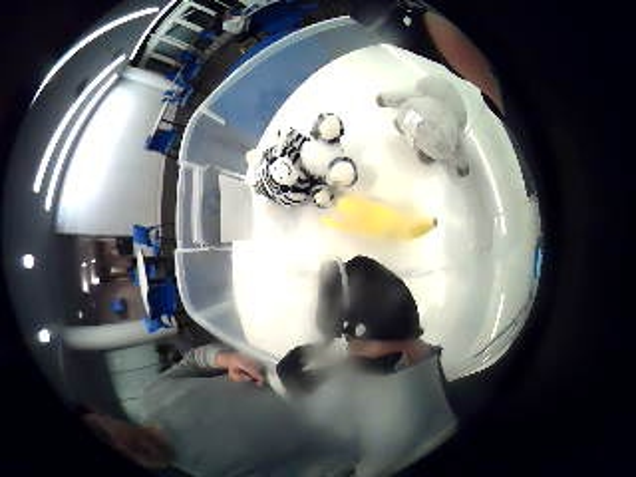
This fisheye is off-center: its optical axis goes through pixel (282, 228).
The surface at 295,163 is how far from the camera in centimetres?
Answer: The camera is 20.3 centimetres from the surface at 295,163.
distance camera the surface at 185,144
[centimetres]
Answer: It's about 18.1 centimetres away.
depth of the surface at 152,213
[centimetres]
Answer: Roughly 270.3 centimetres from the viewpoint.
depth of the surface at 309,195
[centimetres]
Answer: About 22.7 centimetres.
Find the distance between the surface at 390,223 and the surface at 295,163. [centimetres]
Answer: Close to 15.5 centimetres.
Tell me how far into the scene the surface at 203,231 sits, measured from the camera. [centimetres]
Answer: Roughly 18.9 centimetres from the viewpoint.
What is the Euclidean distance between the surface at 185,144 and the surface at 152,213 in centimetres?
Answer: Approximately 369.4 centimetres.
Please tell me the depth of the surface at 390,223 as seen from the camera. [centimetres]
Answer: Somewhere near 18.3 centimetres.
